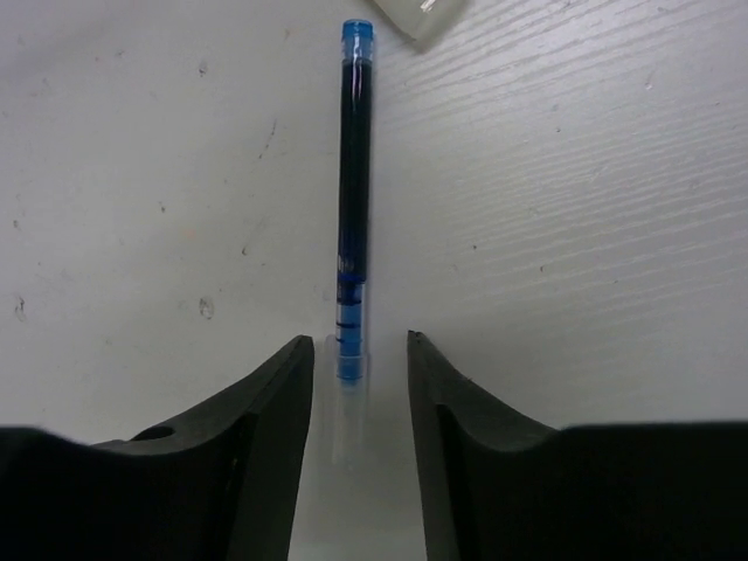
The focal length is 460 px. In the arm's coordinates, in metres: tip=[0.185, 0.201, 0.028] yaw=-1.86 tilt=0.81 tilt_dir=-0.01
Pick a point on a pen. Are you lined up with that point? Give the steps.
Pen: pixel (352, 361)
Where the gripper would land if it went straight down: (361, 342)
Error right in the image ≈ -0.003 m
Error up in the image ≈ -0.006 m
Image right, in the arm's axes = (cos(yaw), sin(yaw)) = (cos(-1.86), sin(-1.86)) = (-0.285, -0.958)
Image up, in the arm's axes = (-sin(yaw), cos(yaw)) = (0.958, -0.285)
Move = error right × image right + error up × image up = -0.003 × (-0.285, -0.958) + (-0.006) × (0.958, -0.285) = (-0.005, 0.005) m
New position = tip + move = (0.185, 0.201) + (-0.005, 0.005) = (0.180, 0.206) m
Length of the move = √((-0.005)² + 0.005²) = 0.007 m
Lined up (within 0.02 m)? 0.007 < 0.02, so yes
